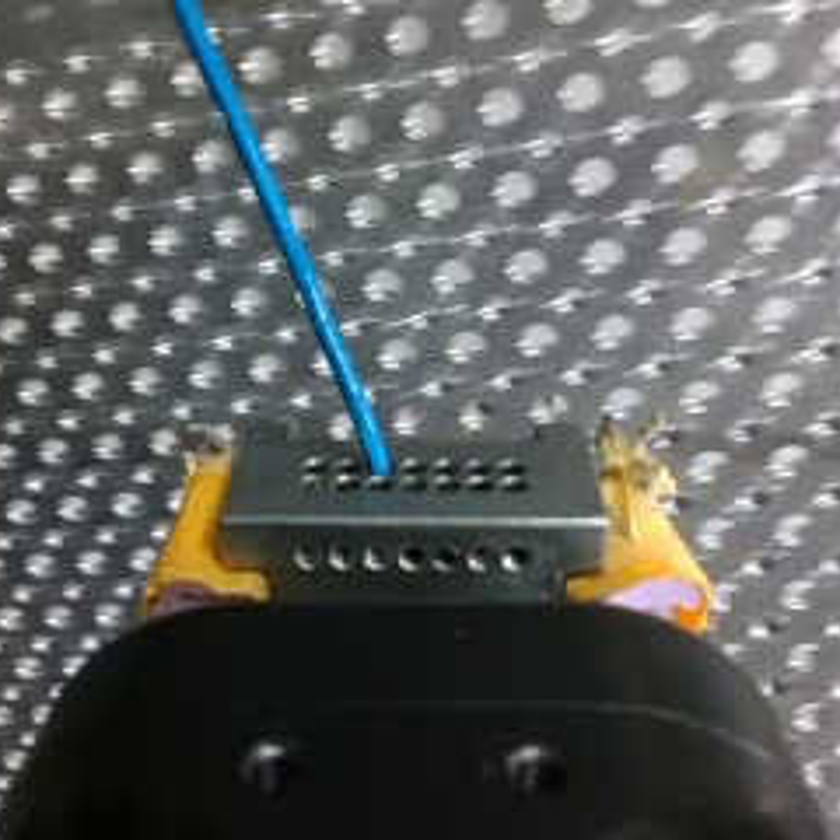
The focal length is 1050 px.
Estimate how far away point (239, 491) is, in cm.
12.6
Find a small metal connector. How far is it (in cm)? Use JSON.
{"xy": [411, 491], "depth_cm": 12.5}
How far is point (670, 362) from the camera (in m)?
0.27
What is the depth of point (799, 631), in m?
0.29
